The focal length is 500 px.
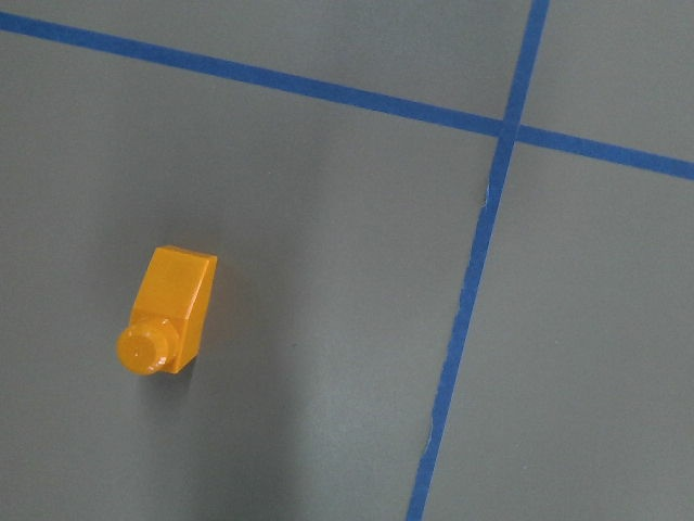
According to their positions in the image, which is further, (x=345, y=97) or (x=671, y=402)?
(x=671, y=402)

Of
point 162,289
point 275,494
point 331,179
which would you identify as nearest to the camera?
point 162,289

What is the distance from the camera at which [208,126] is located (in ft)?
0.970

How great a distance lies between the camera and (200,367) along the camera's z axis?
31.2cm

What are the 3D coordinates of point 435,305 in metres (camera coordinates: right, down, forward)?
(0.053, 0.029, 0.307)

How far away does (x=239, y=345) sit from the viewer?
31.0 cm

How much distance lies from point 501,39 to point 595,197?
108 mm

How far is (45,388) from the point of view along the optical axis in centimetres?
31.3

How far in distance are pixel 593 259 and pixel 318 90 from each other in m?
0.194

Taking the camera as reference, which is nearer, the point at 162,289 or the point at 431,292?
the point at 162,289

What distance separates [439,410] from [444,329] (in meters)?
0.052

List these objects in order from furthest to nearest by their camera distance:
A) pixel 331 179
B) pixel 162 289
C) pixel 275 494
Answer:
pixel 275 494 > pixel 331 179 > pixel 162 289

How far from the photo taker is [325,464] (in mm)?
318

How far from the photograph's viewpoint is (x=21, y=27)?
0.951 feet

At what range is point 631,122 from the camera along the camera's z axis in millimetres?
296

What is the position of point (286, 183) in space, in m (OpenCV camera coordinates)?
(-0.037, -0.045, 0.299)

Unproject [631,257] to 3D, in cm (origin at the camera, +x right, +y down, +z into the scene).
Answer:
(17.2, -0.1, 30.4)

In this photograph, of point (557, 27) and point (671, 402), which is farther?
point (671, 402)

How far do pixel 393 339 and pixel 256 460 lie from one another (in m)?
0.117

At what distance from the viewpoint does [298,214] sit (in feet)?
0.988

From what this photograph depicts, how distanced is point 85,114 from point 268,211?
0.121 m

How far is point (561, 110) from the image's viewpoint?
0.295 metres

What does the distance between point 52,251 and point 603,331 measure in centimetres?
34.0
